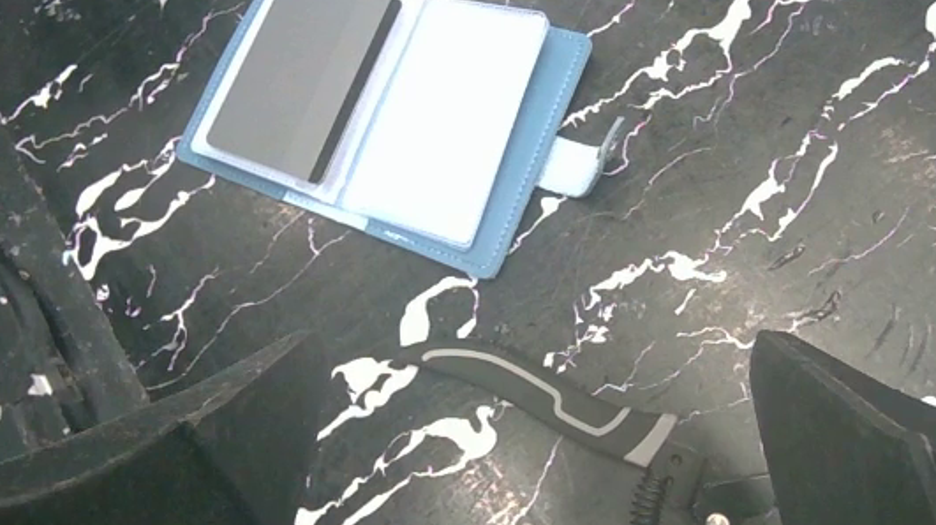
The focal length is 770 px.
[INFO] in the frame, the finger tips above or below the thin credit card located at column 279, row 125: below
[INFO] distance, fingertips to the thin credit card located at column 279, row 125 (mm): 202
